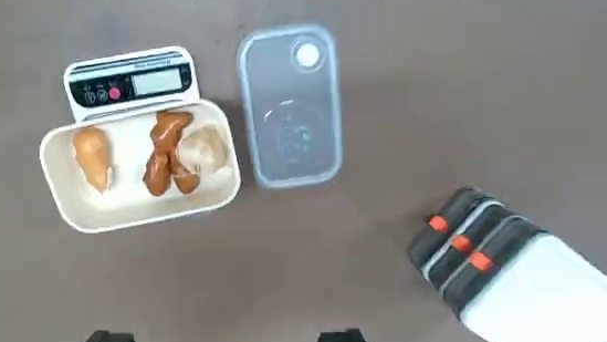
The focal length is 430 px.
length estimate for the translucent grey plate ... 7.6 in
the translucent grey plate seen at (290, 111) / the small dark scale seen at (129, 80) distance ... 7.6 in
width across the translucent grey plate ... 4.6 in
the small dark scale span ... 5.9 in
distance camera to the small dark scale ... 19.2 in
